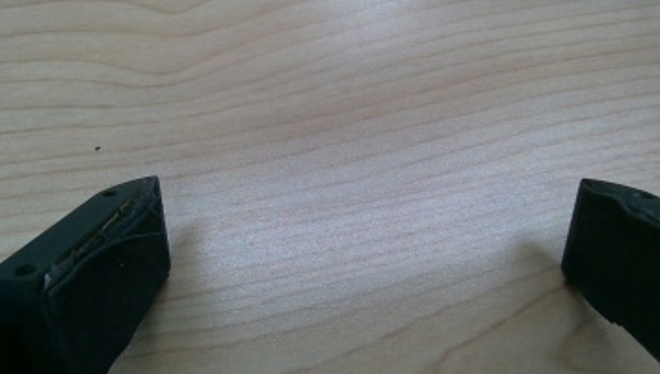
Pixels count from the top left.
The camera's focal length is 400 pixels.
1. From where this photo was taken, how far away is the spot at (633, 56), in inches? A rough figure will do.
5
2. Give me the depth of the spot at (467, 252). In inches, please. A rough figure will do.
4
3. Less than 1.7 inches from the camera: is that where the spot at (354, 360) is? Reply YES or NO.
NO
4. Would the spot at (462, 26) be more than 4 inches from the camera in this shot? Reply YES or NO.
YES
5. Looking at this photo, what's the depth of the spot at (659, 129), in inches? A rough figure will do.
4
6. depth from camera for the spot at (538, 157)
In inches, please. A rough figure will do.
4
